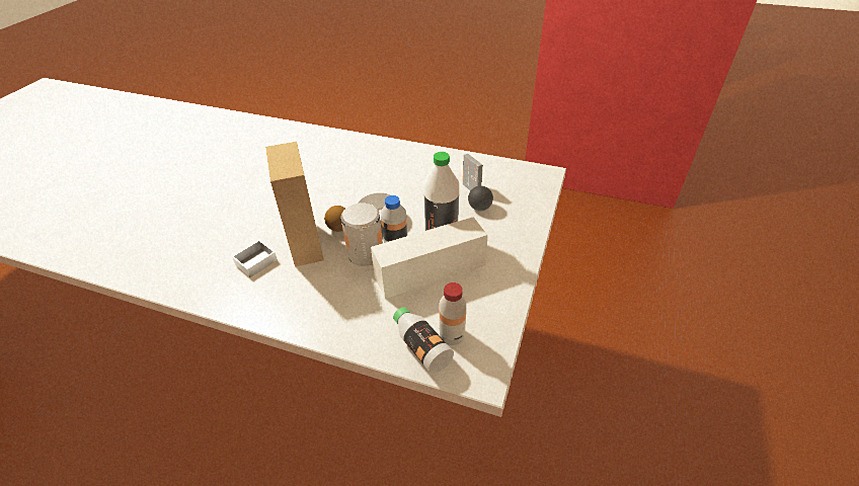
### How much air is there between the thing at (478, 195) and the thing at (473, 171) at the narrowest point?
1.6 cm.

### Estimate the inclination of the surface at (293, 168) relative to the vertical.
90°.

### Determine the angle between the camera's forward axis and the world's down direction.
47°.

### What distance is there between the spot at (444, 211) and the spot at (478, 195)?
15.3 cm.

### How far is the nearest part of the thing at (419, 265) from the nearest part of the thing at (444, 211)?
1.4 cm.

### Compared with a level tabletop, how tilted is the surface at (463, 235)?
0°.

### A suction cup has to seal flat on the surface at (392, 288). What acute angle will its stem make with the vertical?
90°.

